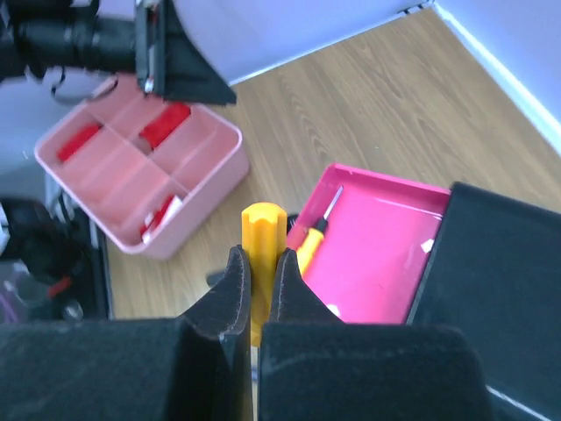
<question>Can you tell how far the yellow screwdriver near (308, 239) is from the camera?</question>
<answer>Its depth is about 15 inches.</answer>
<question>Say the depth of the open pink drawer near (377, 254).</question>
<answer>It's about 14 inches away.</answer>
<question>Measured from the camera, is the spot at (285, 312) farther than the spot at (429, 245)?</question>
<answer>No</answer>
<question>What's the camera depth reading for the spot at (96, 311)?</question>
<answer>It's 20 inches away.</answer>
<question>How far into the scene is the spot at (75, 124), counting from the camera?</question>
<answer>It's 24 inches away.</answer>
